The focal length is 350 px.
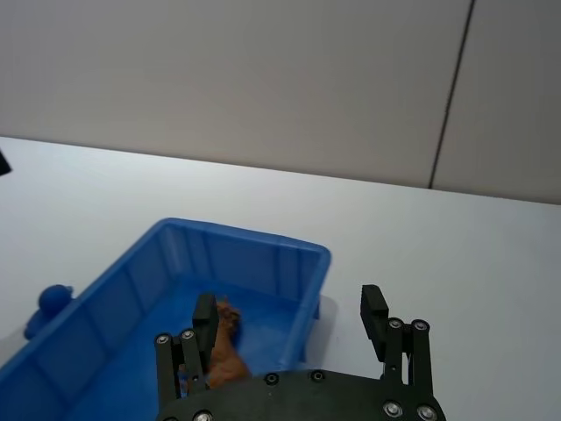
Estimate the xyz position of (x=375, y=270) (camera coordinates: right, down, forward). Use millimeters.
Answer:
(107, 66, 384)

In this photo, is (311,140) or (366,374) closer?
(366,374)

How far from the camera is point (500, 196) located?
1.613 feet

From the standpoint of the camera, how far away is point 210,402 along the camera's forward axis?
105 mm

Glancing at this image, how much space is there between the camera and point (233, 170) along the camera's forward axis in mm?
589

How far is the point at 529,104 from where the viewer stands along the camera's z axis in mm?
418

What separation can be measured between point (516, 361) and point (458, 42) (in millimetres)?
350

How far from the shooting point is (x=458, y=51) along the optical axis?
41.4 cm

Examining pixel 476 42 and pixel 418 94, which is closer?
pixel 476 42

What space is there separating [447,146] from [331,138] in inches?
6.44

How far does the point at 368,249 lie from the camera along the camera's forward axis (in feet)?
1.356

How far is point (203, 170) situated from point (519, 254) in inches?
18.41

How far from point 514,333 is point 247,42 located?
475 mm

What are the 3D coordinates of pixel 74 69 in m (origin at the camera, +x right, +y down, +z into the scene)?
(-0.369, -0.254, 0.614)

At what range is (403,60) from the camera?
439 millimetres

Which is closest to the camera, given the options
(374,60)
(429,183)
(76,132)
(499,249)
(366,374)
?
(366,374)

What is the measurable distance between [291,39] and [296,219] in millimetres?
247

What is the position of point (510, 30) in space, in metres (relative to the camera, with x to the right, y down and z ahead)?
(0.261, -0.204, 0.386)

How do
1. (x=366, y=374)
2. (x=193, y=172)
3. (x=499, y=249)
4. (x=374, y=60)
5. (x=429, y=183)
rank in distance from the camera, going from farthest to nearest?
(x=193, y=172), (x=429, y=183), (x=374, y=60), (x=499, y=249), (x=366, y=374)

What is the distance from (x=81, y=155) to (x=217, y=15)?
1.256 ft

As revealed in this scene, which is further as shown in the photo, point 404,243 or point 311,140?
point 311,140

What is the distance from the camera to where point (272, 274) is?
338 millimetres

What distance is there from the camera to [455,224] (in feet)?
1.457
